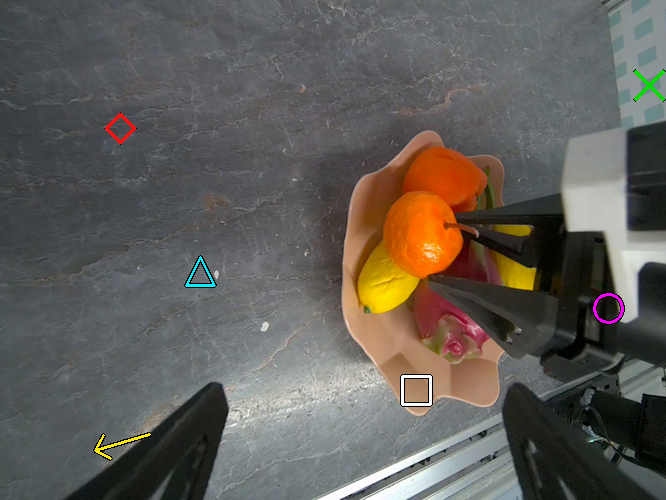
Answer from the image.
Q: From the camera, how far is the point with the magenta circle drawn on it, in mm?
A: 143 mm
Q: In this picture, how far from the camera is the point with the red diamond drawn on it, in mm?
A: 236 mm
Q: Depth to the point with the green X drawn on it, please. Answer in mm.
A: 536 mm
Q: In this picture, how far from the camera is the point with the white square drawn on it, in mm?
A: 249 mm
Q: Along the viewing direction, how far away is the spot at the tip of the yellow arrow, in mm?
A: 221 mm
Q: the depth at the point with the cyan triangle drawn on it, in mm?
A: 249 mm
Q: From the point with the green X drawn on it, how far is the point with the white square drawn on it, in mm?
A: 826 mm
